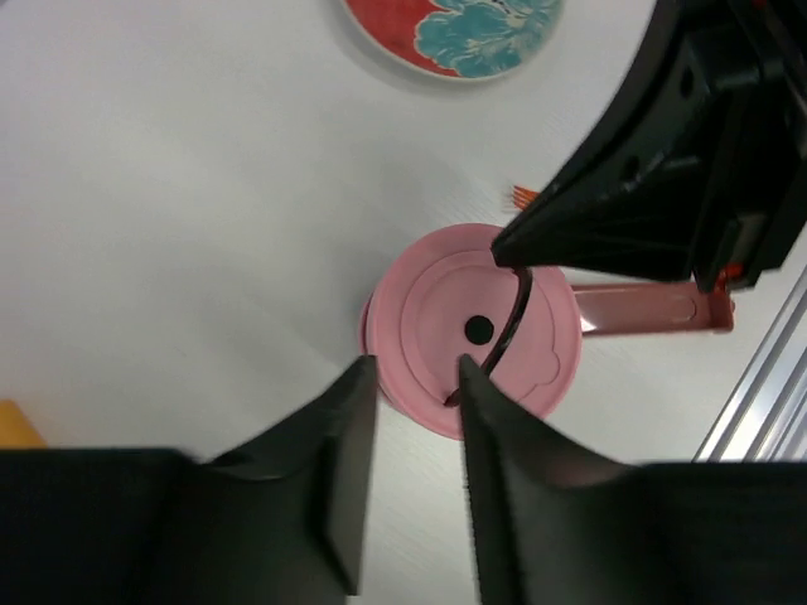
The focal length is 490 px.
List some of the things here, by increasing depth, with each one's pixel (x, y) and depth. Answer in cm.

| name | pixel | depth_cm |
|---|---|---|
| pink round lid | [445, 298] | 27.3 |
| yellow object | [17, 431] | 34.1 |
| red plate | [454, 39] | 44.7 |

